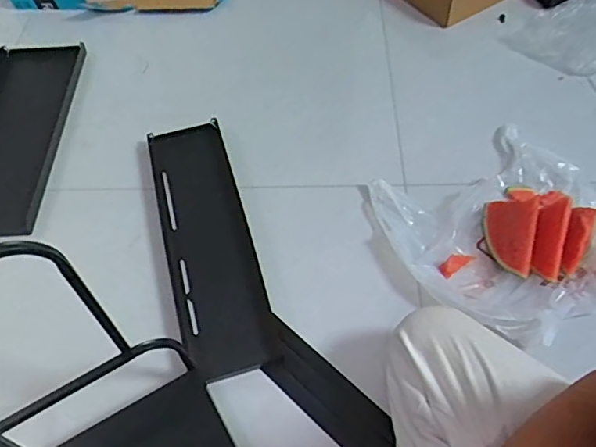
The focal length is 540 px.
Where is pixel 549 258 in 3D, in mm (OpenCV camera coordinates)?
(363, 50, 776)

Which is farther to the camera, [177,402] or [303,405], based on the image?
[303,405]

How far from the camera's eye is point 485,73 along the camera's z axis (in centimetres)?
110.0

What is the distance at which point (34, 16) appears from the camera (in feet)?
3.96

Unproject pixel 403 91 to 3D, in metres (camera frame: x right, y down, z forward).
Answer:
(0.227, -0.284, 1.152)

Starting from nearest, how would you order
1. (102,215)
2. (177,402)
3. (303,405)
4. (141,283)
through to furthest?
(177,402)
(303,405)
(141,283)
(102,215)

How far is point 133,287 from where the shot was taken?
798 millimetres

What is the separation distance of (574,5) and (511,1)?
13.1cm

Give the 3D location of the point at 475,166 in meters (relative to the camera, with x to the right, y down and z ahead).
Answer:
(0.406, -0.129, 1.228)

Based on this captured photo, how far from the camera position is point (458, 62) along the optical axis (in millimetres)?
1118

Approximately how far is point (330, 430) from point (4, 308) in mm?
481

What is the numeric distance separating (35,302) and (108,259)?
0.12 meters

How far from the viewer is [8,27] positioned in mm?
1196

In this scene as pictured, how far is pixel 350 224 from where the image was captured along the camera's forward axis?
871mm

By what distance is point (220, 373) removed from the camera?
0.74 m

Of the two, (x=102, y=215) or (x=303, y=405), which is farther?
(x=102, y=215)

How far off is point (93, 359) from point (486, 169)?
910 mm

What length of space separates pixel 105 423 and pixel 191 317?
7.64 inches

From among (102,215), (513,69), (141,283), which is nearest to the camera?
(141,283)

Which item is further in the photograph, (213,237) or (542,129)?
(542,129)

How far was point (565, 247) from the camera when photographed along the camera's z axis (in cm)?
79.1

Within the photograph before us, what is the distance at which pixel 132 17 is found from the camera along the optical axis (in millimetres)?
1229

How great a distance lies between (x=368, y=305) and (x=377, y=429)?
0.572ft
